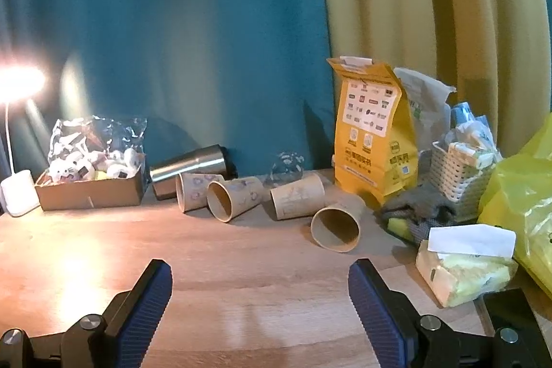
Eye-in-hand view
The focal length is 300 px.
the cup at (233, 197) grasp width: 58 millimeters
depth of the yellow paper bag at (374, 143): 452 millimeters
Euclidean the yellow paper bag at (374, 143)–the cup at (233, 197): 246 millimeters
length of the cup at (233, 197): 102 millimeters
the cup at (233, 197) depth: 474 millimeters
